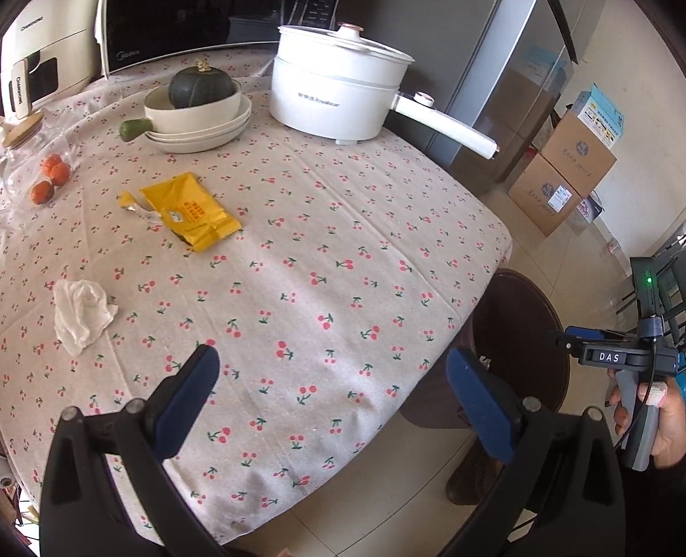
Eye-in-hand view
Operator: At which pixel can you see the hanging cherry-print tablecloth, and how far away, in cm?
Robot: 325,258, 27 centimeters
